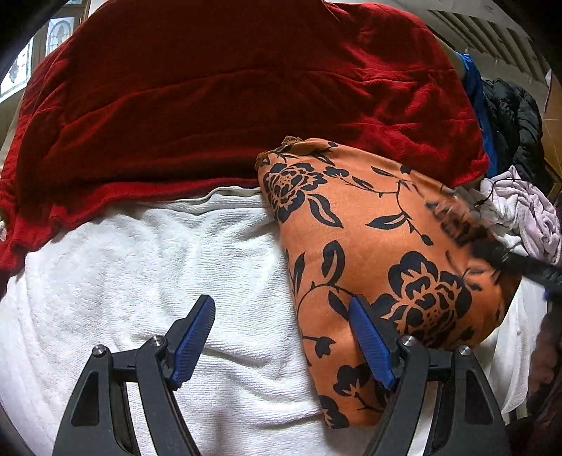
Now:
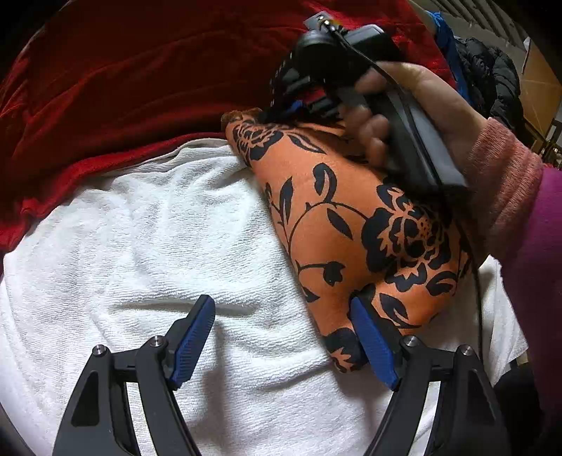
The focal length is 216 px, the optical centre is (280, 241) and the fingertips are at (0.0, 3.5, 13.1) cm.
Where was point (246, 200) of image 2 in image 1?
[270, 257]
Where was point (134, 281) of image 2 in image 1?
[159, 319]
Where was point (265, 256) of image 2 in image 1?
[281, 316]
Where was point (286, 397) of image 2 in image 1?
[281, 435]
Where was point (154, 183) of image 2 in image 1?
[185, 224]
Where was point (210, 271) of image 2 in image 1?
[230, 322]
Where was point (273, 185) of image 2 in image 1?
[291, 253]
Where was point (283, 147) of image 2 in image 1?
[302, 216]
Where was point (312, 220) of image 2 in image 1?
[315, 299]
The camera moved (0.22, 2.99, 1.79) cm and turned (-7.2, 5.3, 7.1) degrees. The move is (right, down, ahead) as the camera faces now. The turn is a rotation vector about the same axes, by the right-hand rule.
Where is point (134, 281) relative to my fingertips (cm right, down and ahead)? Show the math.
In image 1: (159, 319)
Lens distortion: too large to triangulate
Depth: about 14.1 cm
Right of the camera: about -11.6 cm
Down from the camera: about 3.2 cm
From the fingertips = (right, down, depth) - fingertips = (-11.6, 3.2, 14.1) - (0.0, 3.5, 13.1) = (-11.6, -0.3, 1.0) cm
Would closing now pinch that exact spot? no
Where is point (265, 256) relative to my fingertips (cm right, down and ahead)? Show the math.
In image 1: (281, 316)
Lens distortion: too large to triangulate
Depth: about 16.2 cm
Right of the camera = (x - centre x) * depth / focal length = (265 - 280) * 16.2 / 216 = -1.1 cm
Down from the camera = (y - centre y) * depth / focal length = (256 - 241) * 16.2 / 216 = 1.1 cm
From the fingertips = (right, down, depth) - fingertips = (-1.1, 1.1, 16.2) - (0.0, 3.5, 13.1) = (-1.1, -2.4, 3.1) cm
Would closing now pinch that exact spot? no
